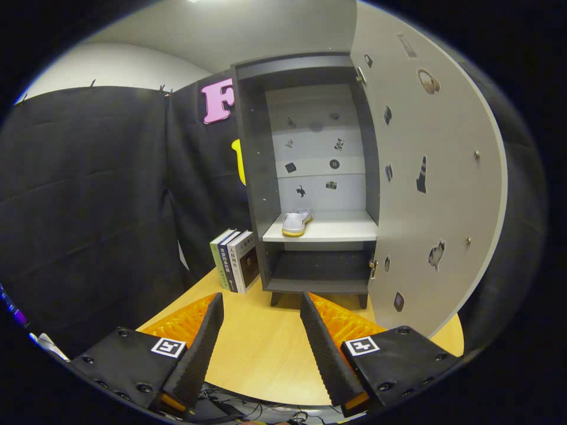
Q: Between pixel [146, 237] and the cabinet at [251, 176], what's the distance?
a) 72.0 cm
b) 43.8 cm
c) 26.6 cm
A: a
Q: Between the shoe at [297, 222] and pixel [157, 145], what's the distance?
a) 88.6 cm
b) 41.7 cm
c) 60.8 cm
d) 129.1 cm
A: a
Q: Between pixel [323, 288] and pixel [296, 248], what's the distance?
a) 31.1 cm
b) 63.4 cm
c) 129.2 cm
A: a
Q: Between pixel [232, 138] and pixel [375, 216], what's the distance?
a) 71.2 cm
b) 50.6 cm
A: a
